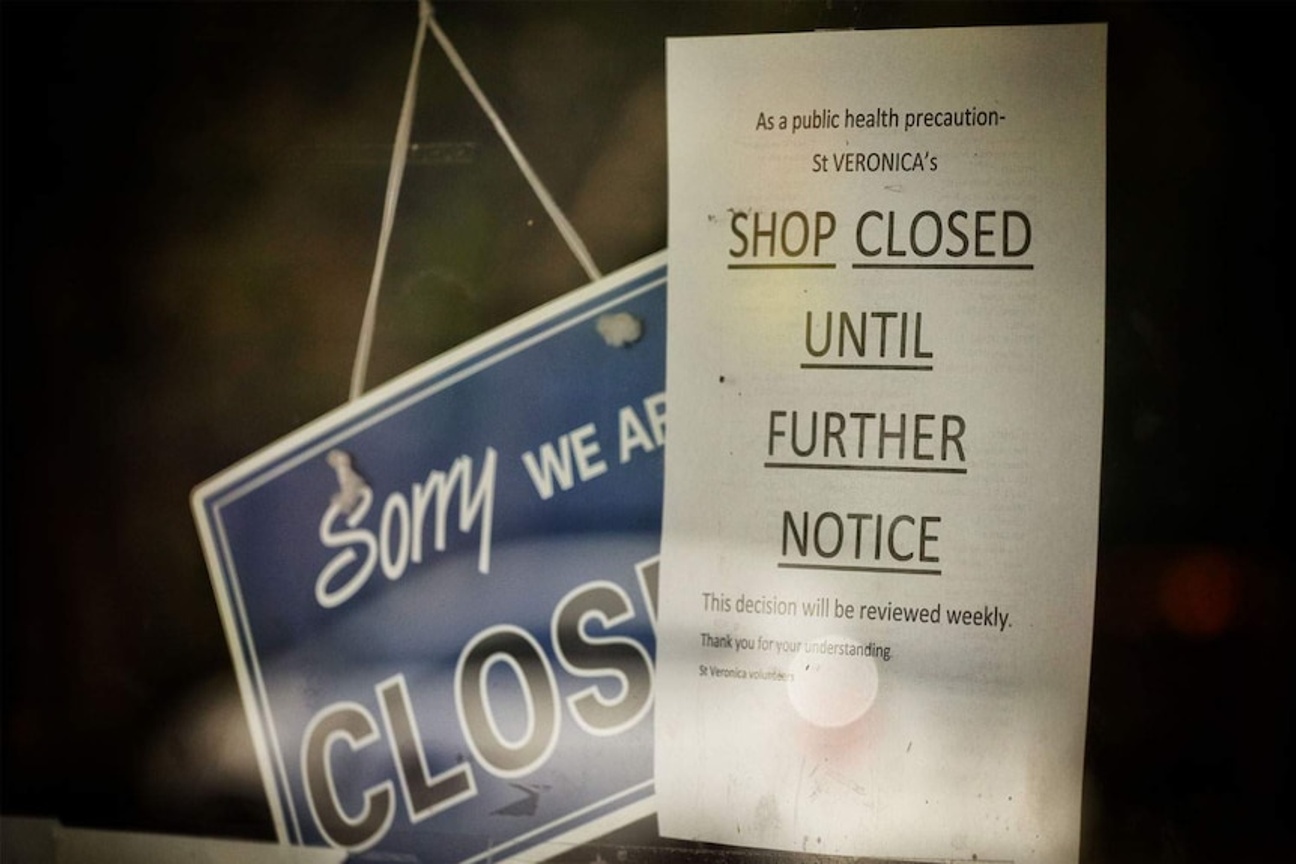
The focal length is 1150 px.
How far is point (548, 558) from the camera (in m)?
0.450
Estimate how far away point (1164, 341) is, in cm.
42.6
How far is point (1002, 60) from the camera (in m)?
0.427
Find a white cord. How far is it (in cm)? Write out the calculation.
Pixel: (517, 154)
Opposite edges: (430, 18), (596, 277)
Size in pixels = sqrt((596 - 430)**2 + (277 - 18)**2) = 308 px
True size ~ 12.0 cm
Distance = focal length * true size / size in pixels = 1150 * 12.0 / 308 = 44.8 cm
